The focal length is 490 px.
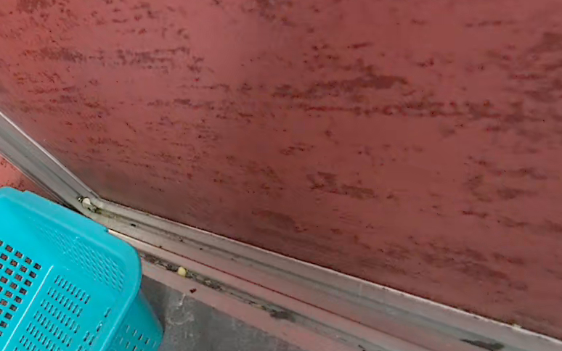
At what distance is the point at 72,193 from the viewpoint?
60.9 cm

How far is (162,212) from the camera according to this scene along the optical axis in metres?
0.561

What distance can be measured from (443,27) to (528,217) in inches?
4.67

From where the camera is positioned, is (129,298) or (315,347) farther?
(315,347)

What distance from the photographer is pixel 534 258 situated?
0.307 m

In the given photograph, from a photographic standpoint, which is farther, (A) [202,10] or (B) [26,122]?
(B) [26,122]

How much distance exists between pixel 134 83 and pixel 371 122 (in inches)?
5.78

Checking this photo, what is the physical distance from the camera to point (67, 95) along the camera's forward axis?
14.81 inches

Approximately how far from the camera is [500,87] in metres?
0.209

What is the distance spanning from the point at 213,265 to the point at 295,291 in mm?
93

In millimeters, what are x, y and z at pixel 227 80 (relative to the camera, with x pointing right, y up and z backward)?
(-30, 46, -268)

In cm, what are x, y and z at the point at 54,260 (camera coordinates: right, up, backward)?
(-25.5, -8.9, -51.1)

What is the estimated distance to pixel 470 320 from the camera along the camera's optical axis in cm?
40.8

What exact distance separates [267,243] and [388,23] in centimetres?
30.7

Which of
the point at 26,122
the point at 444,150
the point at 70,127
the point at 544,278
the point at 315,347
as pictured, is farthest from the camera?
the point at 26,122

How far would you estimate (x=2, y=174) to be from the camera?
0.541 m

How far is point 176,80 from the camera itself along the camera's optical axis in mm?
288

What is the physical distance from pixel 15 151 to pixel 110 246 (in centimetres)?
26.5

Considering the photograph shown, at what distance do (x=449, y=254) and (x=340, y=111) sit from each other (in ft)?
0.446

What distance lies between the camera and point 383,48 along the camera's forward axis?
0.696 ft

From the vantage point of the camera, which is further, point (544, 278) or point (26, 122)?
point (26, 122)

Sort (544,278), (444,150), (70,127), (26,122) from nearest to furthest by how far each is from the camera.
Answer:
1. (444,150)
2. (544,278)
3. (70,127)
4. (26,122)

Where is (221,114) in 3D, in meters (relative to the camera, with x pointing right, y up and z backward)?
(-0.038, 0.034, -0.302)
